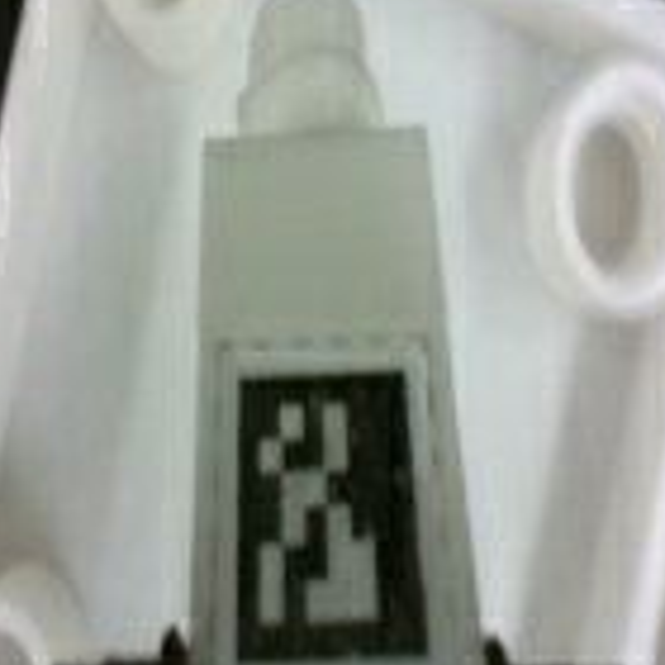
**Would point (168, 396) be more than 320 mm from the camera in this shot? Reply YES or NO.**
NO

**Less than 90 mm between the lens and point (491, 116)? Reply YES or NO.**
NO

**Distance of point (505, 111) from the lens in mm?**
~203 mm

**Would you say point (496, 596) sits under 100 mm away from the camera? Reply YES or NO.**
NO

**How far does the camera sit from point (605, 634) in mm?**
~191 mm

